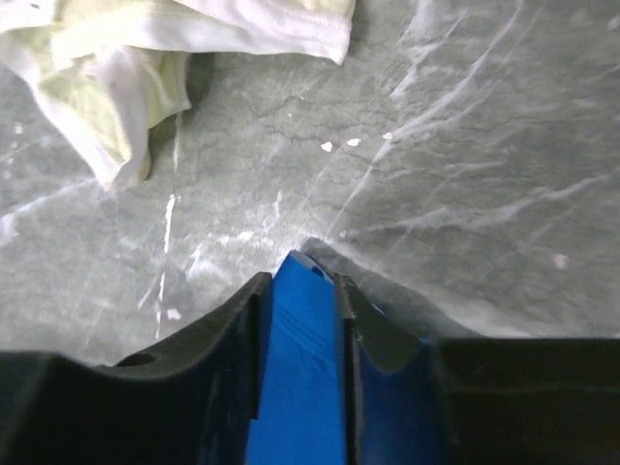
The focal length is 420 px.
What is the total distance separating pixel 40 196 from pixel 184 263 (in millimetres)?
97

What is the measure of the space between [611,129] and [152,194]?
186 millimetres

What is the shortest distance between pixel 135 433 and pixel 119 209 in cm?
18.1

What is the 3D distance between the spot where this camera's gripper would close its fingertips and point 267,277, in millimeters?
15

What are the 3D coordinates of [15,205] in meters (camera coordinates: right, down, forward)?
(-0.169, -0.015, 0.243)

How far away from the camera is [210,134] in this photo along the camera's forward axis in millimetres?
182

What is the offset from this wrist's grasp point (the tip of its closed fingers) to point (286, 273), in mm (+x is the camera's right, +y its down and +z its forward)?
(-7, -1, 20)

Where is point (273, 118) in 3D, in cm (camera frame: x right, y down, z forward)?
(-1.5, -4.6, 16.9)

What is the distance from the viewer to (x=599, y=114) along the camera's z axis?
128mm

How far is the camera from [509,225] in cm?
14.7

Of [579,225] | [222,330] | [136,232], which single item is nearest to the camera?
[222,330]

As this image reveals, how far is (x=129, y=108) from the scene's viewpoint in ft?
0.494

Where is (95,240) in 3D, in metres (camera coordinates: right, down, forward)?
(-0.115, 0.004, 0.226)

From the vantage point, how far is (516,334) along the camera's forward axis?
156 millimetres

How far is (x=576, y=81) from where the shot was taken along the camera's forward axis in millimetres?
128

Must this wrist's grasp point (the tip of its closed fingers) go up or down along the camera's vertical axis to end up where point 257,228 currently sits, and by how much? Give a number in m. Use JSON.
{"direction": "up", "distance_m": 0.020}

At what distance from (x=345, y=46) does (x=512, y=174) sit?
0.237 feet

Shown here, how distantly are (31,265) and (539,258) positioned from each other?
26.9cm

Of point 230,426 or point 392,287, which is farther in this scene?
point 392,287

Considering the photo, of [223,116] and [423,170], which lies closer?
[423,170]

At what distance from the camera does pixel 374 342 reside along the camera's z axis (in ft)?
0.277

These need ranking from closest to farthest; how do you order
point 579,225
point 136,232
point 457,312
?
point 579,225 < point 457,312 < point 136,232

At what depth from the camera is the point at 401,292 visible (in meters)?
0.169

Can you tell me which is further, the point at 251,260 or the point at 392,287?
the point at 251,260

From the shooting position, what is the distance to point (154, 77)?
150 mm

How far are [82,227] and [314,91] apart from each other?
149mm

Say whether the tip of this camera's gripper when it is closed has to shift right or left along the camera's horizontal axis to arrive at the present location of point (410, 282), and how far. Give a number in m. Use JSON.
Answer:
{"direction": "right", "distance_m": 0.042}
